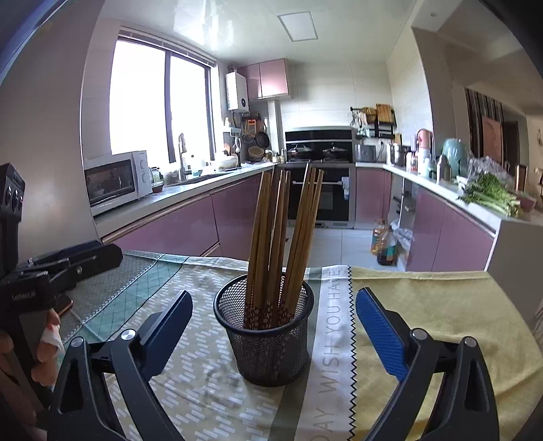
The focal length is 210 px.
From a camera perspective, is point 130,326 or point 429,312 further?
point 130,326

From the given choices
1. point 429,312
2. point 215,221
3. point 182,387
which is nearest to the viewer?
point 182,387

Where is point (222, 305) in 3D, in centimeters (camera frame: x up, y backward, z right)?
(-6.7, -18.5, -4.7)

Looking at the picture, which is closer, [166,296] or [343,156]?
[166,296]

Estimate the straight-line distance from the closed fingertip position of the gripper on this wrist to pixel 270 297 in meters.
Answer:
0.073

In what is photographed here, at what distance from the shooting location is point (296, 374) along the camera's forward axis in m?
0.185

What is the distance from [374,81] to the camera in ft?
6.493

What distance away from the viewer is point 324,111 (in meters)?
2.376

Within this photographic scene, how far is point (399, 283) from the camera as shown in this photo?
29.3 cm

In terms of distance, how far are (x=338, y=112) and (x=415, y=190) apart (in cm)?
173.6

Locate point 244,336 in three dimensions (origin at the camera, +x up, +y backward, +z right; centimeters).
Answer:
(-7.5, -14.1, -2.1)

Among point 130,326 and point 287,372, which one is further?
point 130,326

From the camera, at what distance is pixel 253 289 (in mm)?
206

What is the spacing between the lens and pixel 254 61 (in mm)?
2035

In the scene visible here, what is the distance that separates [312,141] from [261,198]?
8.231 feet

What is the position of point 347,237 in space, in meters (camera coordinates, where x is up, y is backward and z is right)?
(-0.026, -2.191, 0.814)

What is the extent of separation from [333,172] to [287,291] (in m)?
2.224

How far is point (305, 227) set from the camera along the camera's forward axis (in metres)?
0.199

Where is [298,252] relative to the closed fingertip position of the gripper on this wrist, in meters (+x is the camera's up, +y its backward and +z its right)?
(0.020, -0.067, 0.023)

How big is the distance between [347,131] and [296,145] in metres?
0.699

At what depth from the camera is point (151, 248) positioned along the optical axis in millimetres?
760

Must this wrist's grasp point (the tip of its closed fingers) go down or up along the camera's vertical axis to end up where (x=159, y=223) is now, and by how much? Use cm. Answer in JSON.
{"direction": "up", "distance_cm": 8.6}

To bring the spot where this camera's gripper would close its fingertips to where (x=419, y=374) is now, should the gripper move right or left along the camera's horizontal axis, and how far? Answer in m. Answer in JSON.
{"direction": "right", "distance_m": 0.046}

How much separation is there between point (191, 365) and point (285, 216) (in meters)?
0.211

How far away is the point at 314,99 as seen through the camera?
7.705 ft

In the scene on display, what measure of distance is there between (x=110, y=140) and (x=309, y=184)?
1.359 m

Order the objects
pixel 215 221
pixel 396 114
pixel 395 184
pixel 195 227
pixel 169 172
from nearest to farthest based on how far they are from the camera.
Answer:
pixel 195 227 → pixel 215 221 → pixel 169 172 → pixel 395 184 → pixel 396 114
